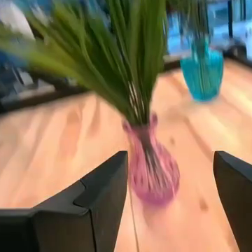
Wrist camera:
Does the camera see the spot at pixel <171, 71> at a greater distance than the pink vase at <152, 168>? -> Yes.
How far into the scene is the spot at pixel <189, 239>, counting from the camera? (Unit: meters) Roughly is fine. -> The spot at pixel <189, 239> sits about 0.23 meters away.
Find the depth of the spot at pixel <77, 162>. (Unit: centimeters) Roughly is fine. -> Estimated at 40 centimeters.
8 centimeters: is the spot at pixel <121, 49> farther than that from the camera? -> Yes.
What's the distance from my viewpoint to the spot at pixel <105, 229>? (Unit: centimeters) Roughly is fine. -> 7 centimeters, roughly.
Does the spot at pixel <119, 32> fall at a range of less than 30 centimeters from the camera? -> Yes.
